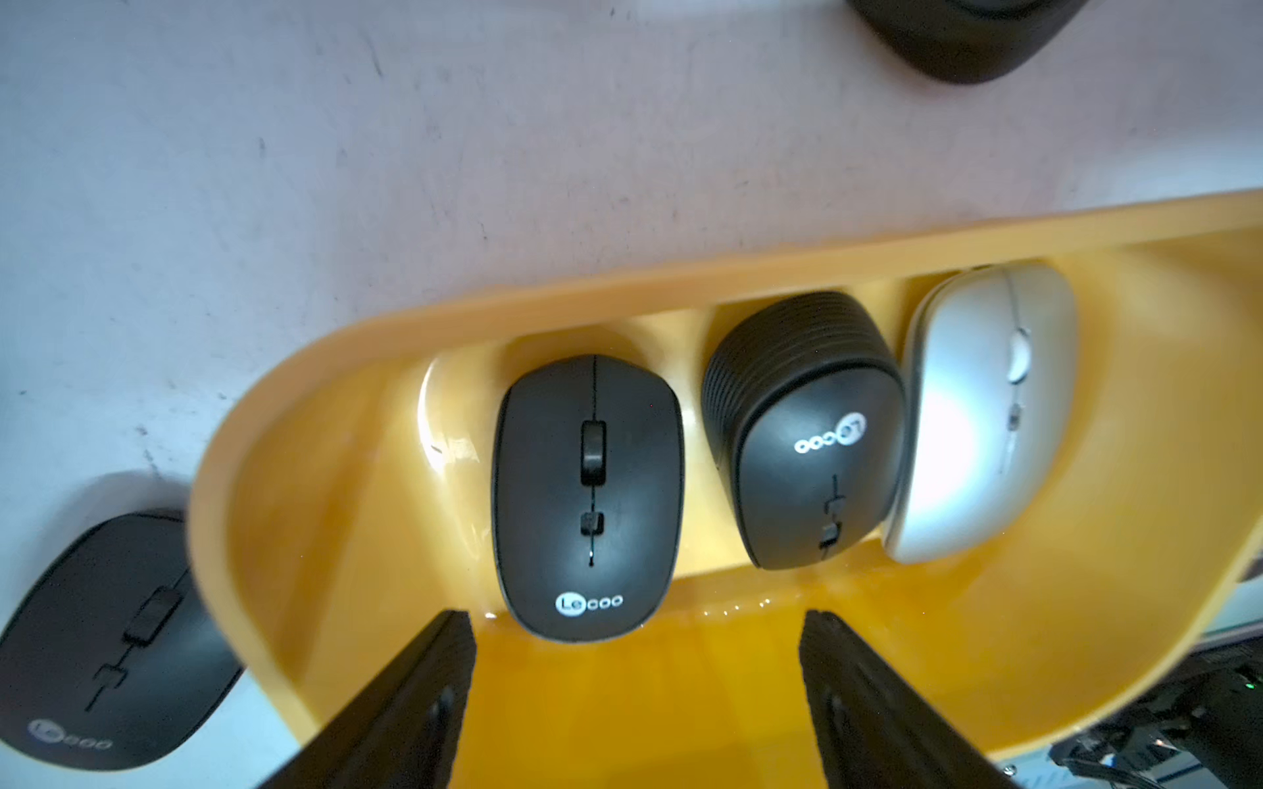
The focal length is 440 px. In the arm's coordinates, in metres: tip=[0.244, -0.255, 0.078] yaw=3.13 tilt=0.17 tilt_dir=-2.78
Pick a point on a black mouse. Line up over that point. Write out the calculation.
Black mouse: at (587, 499)
Spot straight below the gripper: (613, 522)
Offset right in the image ≈ -0.007 m
Offset up in the image ≈ 0.007 m
Image right, in the arm's axes = (cos(yaw), sin(yaw)) = (cos(3.13), sin(3.13)) = (-1.000, 0.012)
Image up, in the arm's axes = (-sin(yaw), cos(yaw)) = (-0.012, -1.000)
Move = offset right × image right + offset up × image up = -0.007 × (-1.000, 0.012) + 0.007 × (-0.012, -1.000) = (0.007, -0.007) m
New position = tip + move = (0.244, -0.255) + (0.007, -0.007) = (0.251, -0.262) m
Length of the move = √(0.007² + (-0.007)²) = 0.010 m
Lined up before moving (within 0.02 m)? 0.010 < 0.02, so yes
